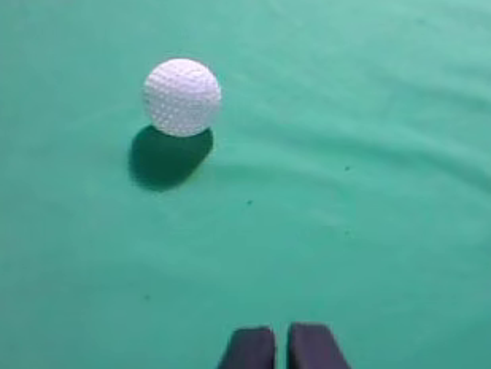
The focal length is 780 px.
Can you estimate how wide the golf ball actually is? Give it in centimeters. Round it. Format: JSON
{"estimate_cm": 4}
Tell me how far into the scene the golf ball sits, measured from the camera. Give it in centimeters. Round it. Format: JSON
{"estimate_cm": 38}
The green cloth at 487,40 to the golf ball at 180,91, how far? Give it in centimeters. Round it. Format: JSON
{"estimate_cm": 19}
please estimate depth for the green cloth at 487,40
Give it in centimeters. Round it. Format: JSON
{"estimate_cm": 46}
